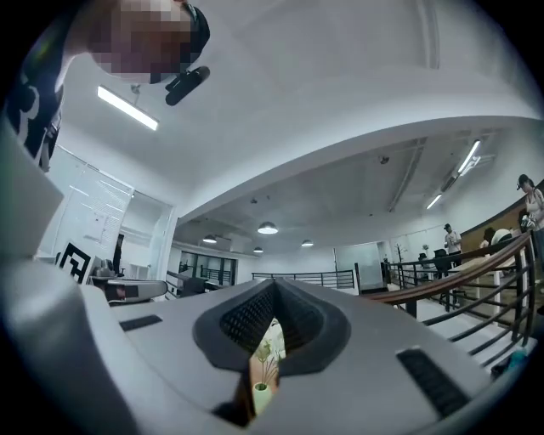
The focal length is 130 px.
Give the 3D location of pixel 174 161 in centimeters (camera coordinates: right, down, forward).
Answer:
(-237.1, -132.3, 251.1)

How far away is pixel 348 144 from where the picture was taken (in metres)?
0.92

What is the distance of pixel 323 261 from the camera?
5735 mm

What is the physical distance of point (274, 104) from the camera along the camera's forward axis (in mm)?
1807

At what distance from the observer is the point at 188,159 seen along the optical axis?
9.040 feet

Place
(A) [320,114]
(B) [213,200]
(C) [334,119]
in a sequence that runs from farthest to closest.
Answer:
1. (B) [213,200]
2. (A) [320,114]
3. (C) [334,119]

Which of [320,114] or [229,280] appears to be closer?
[320,114]

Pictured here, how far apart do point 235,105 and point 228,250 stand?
4985 mm

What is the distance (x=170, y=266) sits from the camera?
398.5cm

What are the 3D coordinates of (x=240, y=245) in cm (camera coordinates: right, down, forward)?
(-152.5, 138.6, 572.8)

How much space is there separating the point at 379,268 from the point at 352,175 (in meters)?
4.67

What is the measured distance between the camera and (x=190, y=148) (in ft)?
8.17

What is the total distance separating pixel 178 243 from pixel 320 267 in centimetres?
616.3

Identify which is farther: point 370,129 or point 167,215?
point 167,215

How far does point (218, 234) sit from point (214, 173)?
366.1 cm

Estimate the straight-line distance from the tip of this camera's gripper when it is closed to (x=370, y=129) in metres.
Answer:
1.30

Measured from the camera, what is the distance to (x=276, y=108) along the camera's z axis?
1809mm

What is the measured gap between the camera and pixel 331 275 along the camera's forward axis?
18.018 feet

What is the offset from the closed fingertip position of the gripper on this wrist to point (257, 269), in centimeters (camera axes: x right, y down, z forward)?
(-88.1, 307.6, 699.8)

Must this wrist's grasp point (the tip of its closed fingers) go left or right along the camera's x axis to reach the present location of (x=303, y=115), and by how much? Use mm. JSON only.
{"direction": "right", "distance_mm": 393}

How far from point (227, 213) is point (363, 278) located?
6595 millimetres

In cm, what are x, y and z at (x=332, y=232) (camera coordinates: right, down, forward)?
(265.5, 73.7, 541.7)

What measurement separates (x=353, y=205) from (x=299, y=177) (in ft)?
8.10

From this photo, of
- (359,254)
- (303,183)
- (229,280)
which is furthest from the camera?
(229,280)

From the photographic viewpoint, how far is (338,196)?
3.82 meters

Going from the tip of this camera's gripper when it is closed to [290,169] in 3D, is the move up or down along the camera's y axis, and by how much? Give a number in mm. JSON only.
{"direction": "up", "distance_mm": 519}

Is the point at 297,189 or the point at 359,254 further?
the point at 359,254
